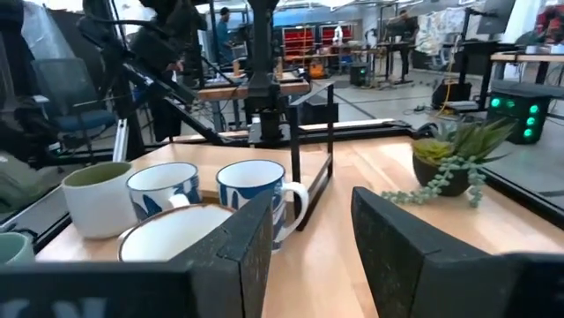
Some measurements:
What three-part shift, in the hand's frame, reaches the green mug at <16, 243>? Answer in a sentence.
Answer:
It needs 259 mm left, 112 mm down and 123 mm forward.
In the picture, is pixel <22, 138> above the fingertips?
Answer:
Yes.
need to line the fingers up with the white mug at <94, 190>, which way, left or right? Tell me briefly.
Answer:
Going by the photo, left.
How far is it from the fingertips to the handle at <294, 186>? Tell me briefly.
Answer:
About 221 mm from the handle at <294, 186>.
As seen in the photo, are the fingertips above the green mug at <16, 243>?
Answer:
Yes.
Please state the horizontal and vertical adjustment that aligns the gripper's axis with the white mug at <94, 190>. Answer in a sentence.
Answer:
The alignment correction needed for the white mug at <94, 190> in the gripper's own frame is 266 mm left and 121 mm down.
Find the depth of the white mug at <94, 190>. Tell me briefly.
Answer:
386 mm.
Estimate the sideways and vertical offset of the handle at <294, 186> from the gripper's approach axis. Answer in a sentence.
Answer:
Aligning the claw with the handle at <294, 186> in the tool frame takes 5 mm right and 91 mm down.
